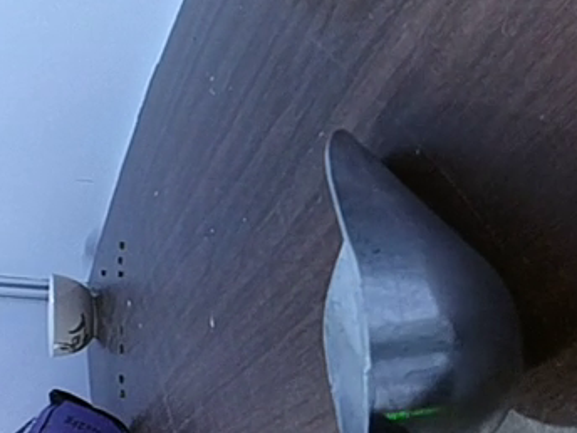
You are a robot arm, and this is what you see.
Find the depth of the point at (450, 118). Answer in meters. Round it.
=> I'd estimate 0.16 m.
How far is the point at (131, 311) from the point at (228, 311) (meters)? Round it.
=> It comes to 0.27 m.
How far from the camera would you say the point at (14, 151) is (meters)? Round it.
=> Its depth is about 0.64 m.
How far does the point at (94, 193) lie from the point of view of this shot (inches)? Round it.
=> About 29 in.
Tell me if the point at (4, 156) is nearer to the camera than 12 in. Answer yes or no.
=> no
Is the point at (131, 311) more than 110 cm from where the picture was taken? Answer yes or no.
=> no
